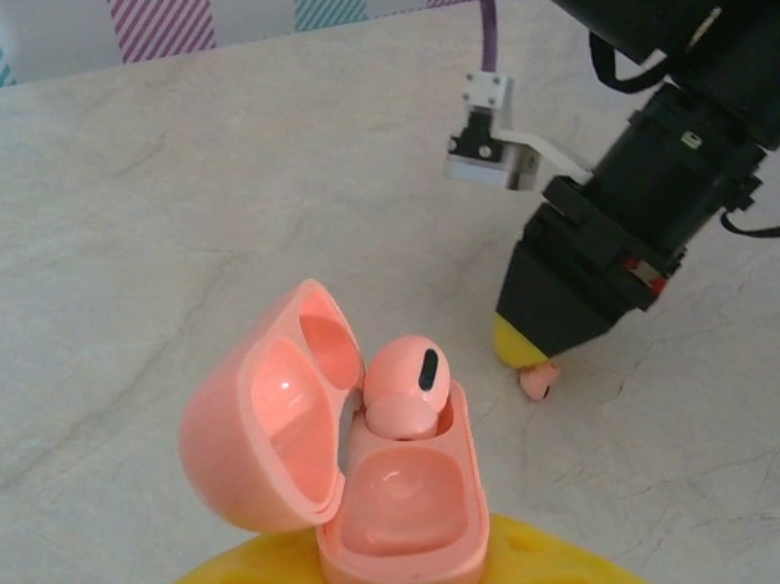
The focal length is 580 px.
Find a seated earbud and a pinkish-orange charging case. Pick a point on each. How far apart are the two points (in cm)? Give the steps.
Seated earbud: at (406, 388), depth ≈ 8.8 cm
Pinkish-orange charging case: at (403, 524), depth ≈ 7.2 cm
Difference in the image plane ≈ 1.5 cm
Depth difference = 8.8 - 7.2 = 1.6 cm
Distance = √(difference in the image plane² + depth difference²) = √(1.5² + 1.6²) = 2.2 cm
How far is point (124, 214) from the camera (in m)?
0.371
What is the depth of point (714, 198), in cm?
24.3
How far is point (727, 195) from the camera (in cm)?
24.3
